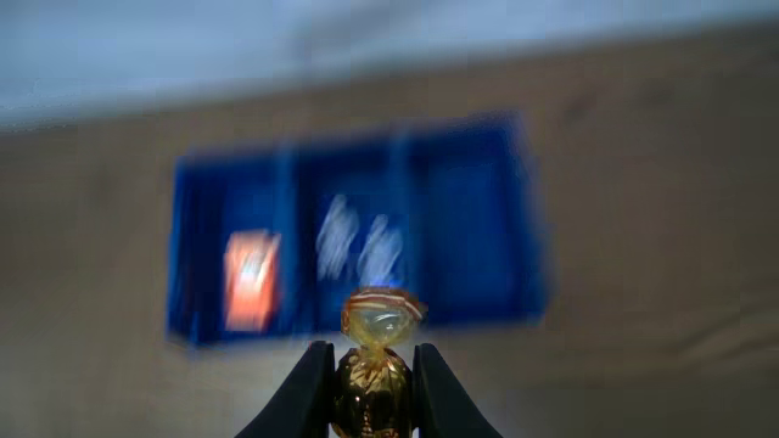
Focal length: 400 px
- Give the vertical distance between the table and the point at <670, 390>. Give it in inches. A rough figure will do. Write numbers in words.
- zero inches
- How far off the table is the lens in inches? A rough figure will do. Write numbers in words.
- fifteen inches
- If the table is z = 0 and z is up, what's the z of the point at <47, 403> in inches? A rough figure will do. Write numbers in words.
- zero inches
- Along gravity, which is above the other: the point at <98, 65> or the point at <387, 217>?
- the point at <98, 65>
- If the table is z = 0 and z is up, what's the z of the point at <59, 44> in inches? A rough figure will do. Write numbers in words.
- four inches
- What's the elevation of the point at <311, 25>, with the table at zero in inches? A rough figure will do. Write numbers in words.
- four inches
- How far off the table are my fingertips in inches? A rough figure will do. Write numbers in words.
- eleven inches
